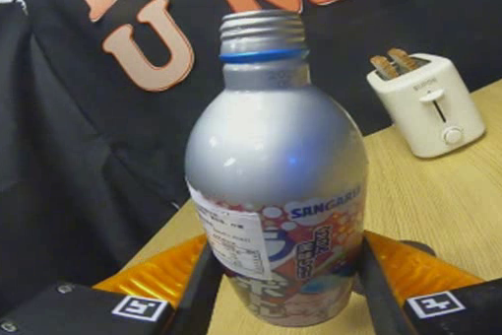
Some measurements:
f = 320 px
[request] If the white toaster at (424, 97) slid into the bottle at (276, 151), which way would the bottle at (276, 151) get knocked from the camera's view, left or right?
[reply] left
[request] In a top-to-bottom list of what's in the photo, would the bottle at (276, 151) be placed after the white toaster at (424, 97)?
[reply] yes
[request] If the image is covered over from the bottom upward, is the bottle at (276, 151) hidden before the white toaster at (424, 97)?
[reply] yes
